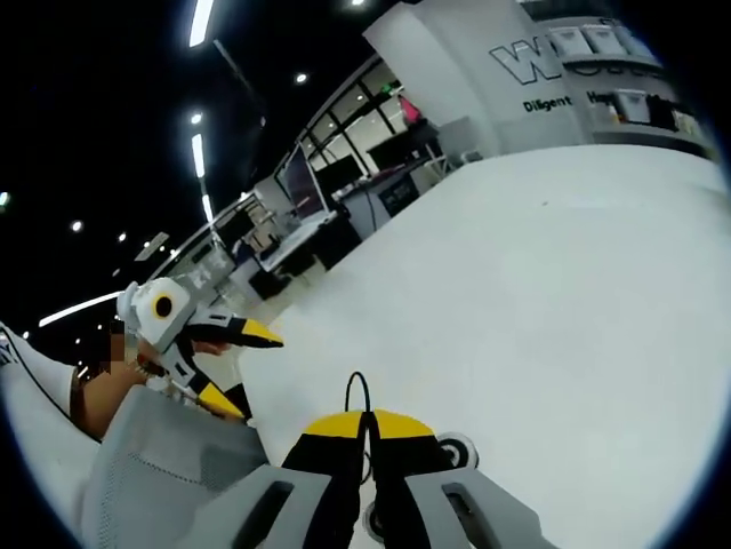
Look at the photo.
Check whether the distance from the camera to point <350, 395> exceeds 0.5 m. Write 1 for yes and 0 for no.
0
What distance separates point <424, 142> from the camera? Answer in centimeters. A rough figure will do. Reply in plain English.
The camera is separated from point <424, 142> by 203 cm.
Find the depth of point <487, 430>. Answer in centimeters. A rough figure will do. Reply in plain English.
Looking through the camera, point <487, 430> is about 15 cm away.
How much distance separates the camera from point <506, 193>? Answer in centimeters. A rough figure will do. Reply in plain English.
The camera sees point <506, 193> at a depth of 47 cm.
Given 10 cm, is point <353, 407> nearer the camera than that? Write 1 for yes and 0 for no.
0
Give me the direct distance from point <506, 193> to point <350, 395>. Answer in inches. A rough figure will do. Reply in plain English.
The actual distance between point <506, 193> and point <350, 395> is close to 21 in.
